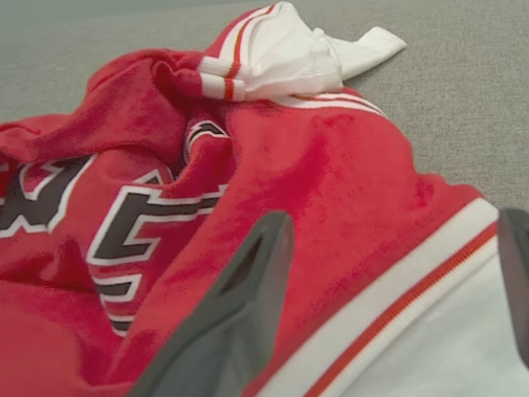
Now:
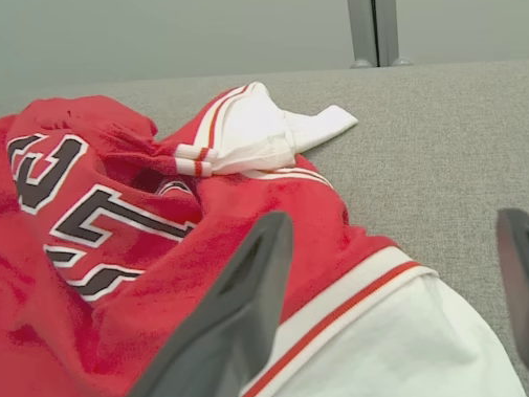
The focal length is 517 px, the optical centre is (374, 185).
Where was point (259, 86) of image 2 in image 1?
[287, 6]
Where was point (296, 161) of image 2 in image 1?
[343, 87]
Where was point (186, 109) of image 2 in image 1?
[205, 37]
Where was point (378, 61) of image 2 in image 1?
out of view
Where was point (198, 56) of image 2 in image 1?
out of view
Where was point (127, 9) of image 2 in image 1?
out of view
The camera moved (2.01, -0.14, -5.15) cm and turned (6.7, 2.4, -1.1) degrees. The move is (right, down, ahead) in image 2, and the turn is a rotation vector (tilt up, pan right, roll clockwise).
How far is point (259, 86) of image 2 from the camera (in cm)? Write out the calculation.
Match in image 1: (287, 6)
Lens distortion: small
With the camera's turn undone = (287, 6) rotated by (-6.7, -2.4, 1.1) degrees = (271, 68)
Parallax in y = 68 - 86 = -18 px
Pixels from centre = 68 - 185 = -117 px
Depth = (focal length * move down - pixels from centre * move ahead) / parallax = (517 * (-0.14) - (-117) * (-5.15)) / (-18) = (-72.38 - 602.55) / (-18) = -674.93 / (-18) = 37.5 cm
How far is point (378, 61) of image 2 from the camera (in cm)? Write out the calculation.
Match in image 1: out of view, so can't triangulate
Estimated depth ~ 85.5 cm
